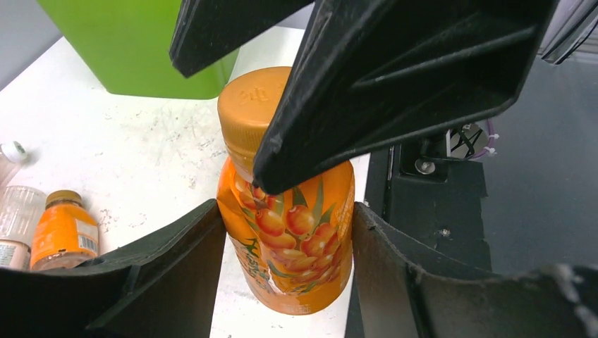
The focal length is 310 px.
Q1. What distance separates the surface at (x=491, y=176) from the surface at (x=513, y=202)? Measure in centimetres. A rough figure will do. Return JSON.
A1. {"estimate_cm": 5}

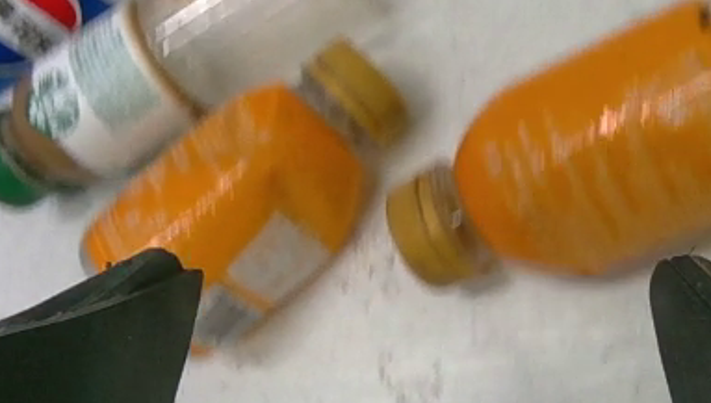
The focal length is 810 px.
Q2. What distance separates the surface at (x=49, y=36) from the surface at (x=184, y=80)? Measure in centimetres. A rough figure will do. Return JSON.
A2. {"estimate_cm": 8}

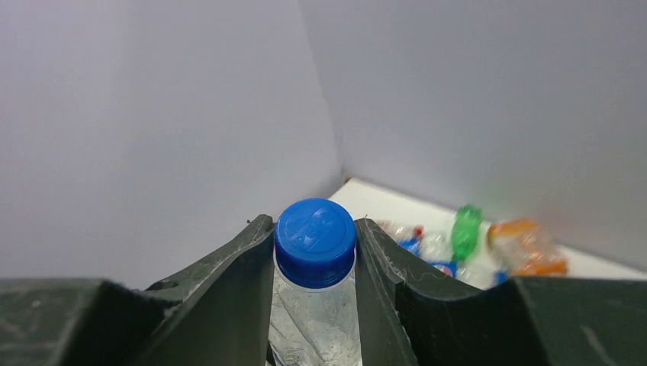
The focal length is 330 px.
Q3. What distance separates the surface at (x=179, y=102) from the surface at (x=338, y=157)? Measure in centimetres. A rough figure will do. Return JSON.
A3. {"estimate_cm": 55}

